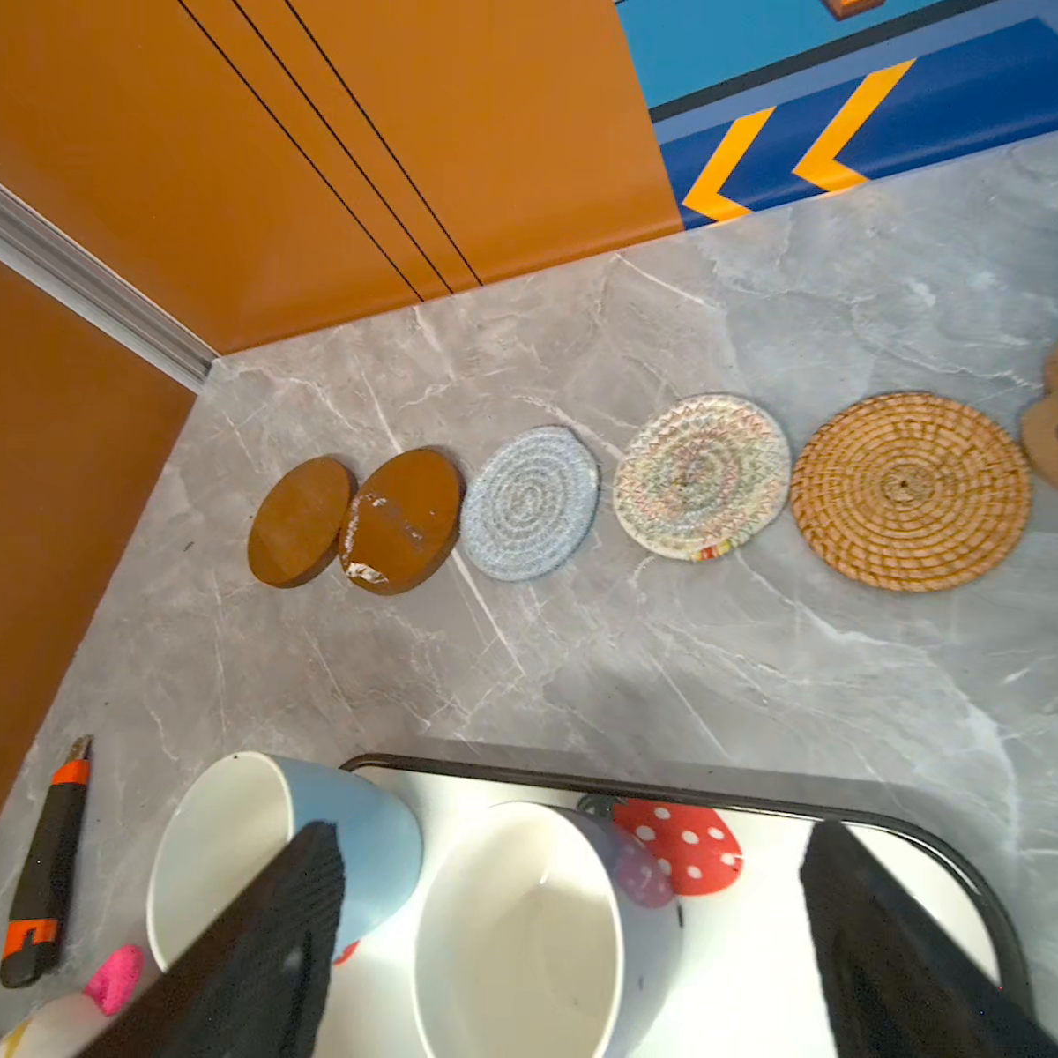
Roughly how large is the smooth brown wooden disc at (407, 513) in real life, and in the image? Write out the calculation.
Physical size: about 10.7 cm
Opposite edges: (369, 591), (438, 453)
Size in the image = sqrt((438 - 369)^2 + (591 - 453)^2) = 154 px
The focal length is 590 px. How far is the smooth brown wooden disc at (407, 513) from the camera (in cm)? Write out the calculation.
Distance = focal length * physical size / size in the image = 590 * 10.7 / 154 = 41.0 cm
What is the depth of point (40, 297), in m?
0.61
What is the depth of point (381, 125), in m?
0.45
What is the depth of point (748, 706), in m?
0.29
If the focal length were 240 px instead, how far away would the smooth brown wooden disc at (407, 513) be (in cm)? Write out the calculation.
Distance = focal length * physical size / size in the image = 240 * 10.7 / 154 = 16.7 cm
